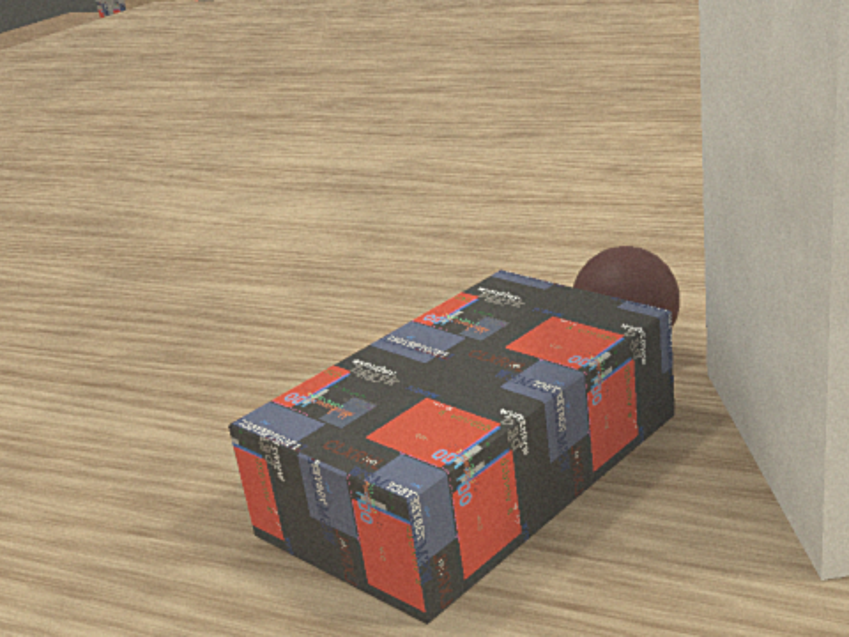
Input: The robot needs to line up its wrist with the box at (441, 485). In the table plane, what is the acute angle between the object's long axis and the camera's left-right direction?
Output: about 47°
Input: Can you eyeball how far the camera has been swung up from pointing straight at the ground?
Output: about 65°
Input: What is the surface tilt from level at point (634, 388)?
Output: about 90°
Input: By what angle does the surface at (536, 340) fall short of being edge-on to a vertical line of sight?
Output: about 90°
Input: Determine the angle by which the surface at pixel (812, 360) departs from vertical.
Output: about 0°
